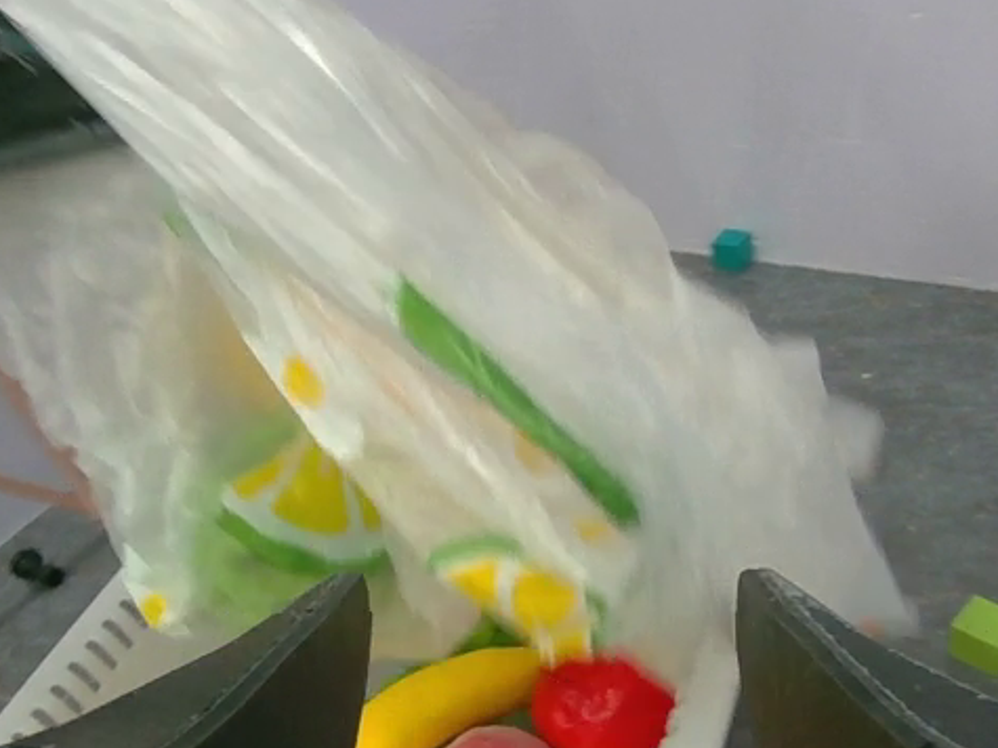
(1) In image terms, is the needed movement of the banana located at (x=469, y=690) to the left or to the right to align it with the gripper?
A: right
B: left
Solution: A
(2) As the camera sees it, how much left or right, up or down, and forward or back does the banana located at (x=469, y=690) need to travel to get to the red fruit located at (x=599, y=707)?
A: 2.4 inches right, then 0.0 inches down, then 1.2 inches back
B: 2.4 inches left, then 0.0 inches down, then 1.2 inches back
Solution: A
